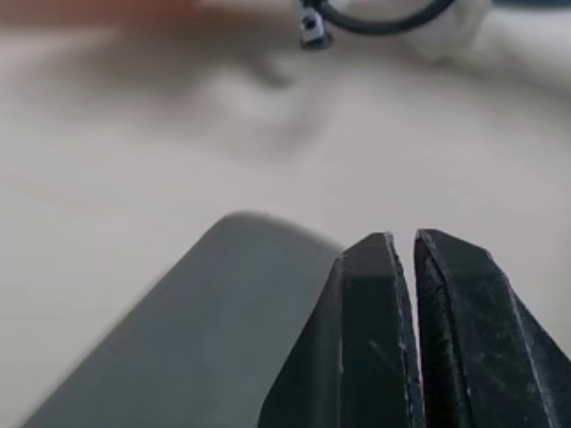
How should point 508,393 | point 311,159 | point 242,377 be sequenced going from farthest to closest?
1. point 311,159
2. point 242,377
3. point 508,393

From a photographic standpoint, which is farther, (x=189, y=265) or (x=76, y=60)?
(x=76, y=60)

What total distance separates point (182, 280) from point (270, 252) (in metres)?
0.029

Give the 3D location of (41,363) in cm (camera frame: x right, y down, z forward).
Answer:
(-6.4, 3.9, 19.0)

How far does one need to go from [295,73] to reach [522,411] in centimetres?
26.2

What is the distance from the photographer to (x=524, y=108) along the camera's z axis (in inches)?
11.91

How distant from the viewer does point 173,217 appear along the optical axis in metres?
0.235

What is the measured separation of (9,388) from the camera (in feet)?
0.605

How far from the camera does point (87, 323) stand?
7.91 inches

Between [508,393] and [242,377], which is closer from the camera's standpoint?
[508,393]

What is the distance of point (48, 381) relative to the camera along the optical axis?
0.612 ft

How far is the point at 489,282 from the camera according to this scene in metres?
0.076

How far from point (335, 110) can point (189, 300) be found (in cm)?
11.8

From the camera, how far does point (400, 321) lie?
73 millimetres

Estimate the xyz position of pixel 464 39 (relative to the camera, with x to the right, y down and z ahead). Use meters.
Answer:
(0.088, -0.086, 0.334)

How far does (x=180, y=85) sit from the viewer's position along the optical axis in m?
0.296

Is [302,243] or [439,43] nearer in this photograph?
[302,243]

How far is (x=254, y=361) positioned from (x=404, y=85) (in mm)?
164

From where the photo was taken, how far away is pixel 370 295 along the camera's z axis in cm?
7.7

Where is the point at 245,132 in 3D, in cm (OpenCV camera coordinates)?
(-1.5, -3.2, 27.5)

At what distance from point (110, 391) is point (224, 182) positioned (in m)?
0.091

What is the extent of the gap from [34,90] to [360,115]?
13.2 centimetres

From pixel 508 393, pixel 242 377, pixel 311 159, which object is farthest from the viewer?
pixel 311 159
